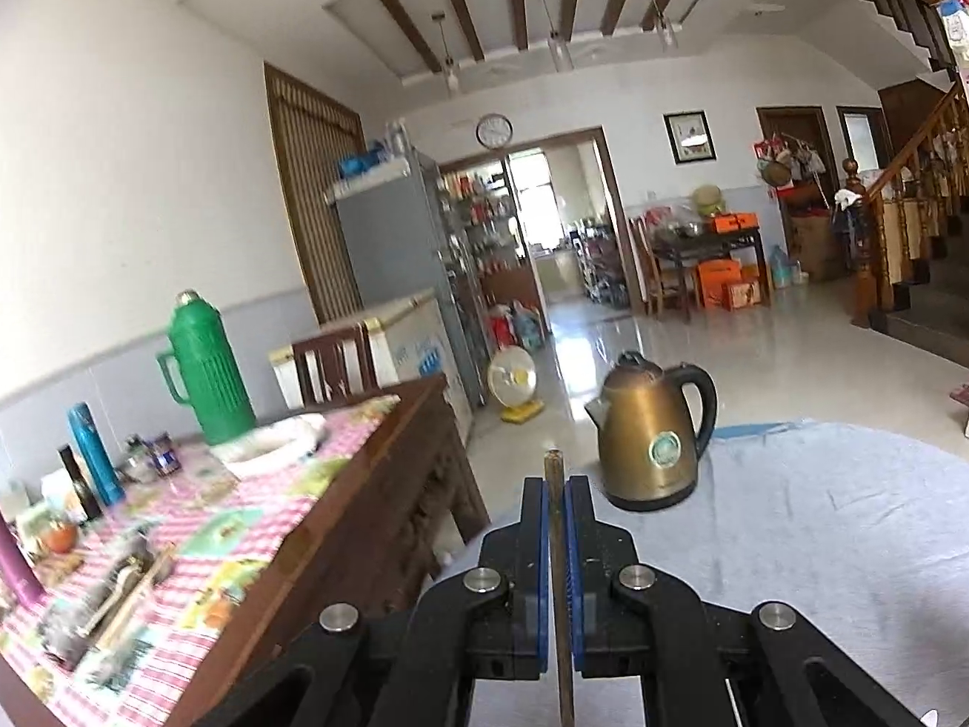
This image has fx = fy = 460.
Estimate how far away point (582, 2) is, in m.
2.62
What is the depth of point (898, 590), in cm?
35.3
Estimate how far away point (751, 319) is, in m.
3.58
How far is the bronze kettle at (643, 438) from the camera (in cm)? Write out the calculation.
Physical size: about 22.1 cm
Edges: (627, 509), (661, 367)
Size in pixels = sqrt((661 - 627)^2 + (509 - 367)^2) = 146 px
Distance from the camera = focal length * physical size / size in pixels = 460 * 22.1 / 146 = 69.6 cm
